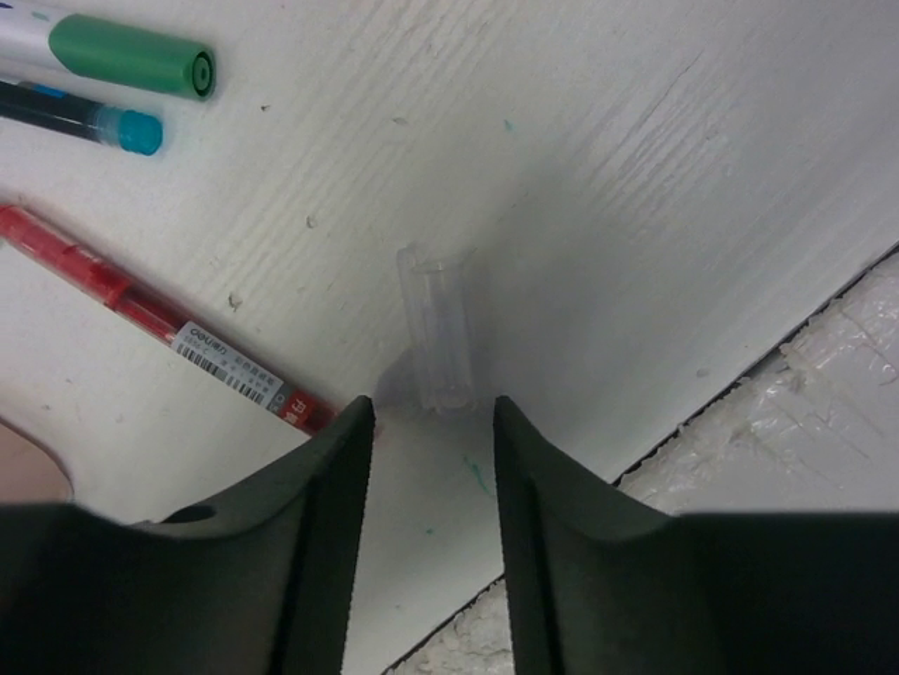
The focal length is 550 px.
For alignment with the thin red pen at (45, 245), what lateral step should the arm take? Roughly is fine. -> 0.10m to the left
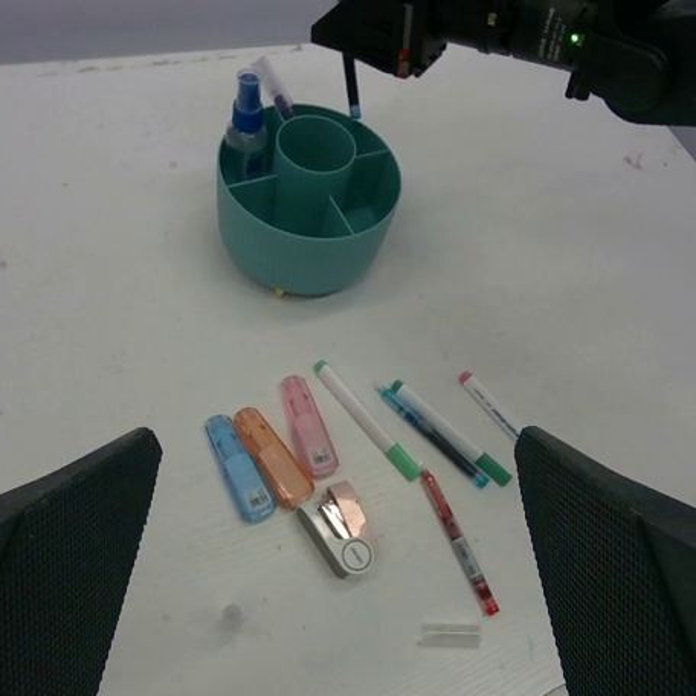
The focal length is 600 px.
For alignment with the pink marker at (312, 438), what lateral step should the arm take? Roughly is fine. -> 0.03m to the left
